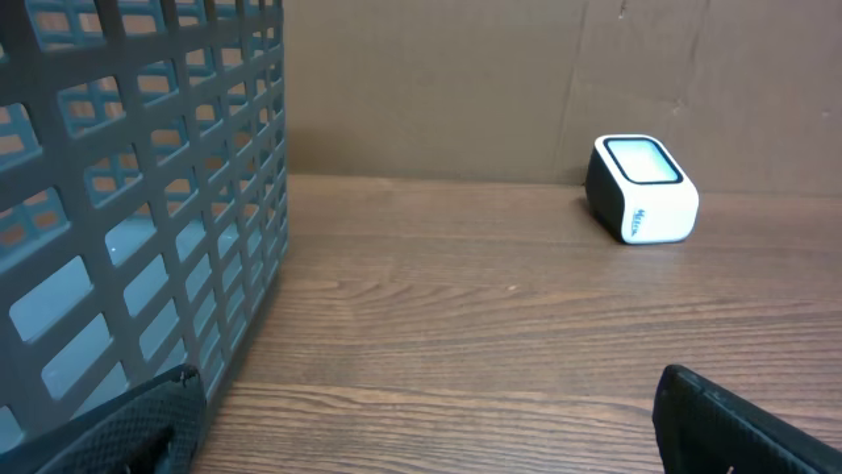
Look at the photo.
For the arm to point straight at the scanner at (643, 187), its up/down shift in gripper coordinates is 8.0 cm down.
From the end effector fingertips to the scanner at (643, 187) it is 44.3 cm.
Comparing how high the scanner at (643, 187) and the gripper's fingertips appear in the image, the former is higher.
